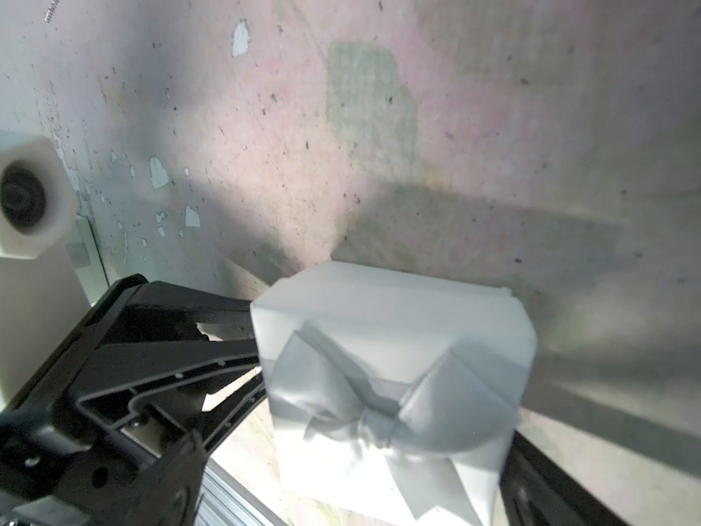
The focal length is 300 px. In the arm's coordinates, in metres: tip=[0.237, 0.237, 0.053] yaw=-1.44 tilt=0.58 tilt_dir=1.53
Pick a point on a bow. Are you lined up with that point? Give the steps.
Bow: pixel (370, 413)
Going straight down, the gripper lands at: (344, 441)
Error right in the image ≈ 0.010 m
Error up in the image ≈ 0.017 m
Image right, in the arm's axes = (cos(yaw), sin(yaw)) = (cos(-1.44), sin(-1.44)) = (0.130, -0.991)
Image up, in the arm's axes = (-sin(yaw), cos(yaw)) = (0.991, 0.130)
Move = error right * image right + error up * image up = 0.010 * (0.130, -0.991) + 0.017 * (0.991, 0.130) = (0.018, -0.008) m
Goal = tip + move = (0.237, 0.237) + (0.018, -0.008) = (0.255, 0.229) m
Distance to move = sqrt(0.018^2 + (-0.008)^2) = 0.01970 m
Lined up (within 0.02 m)? 0.01970 < 0.02, so yes
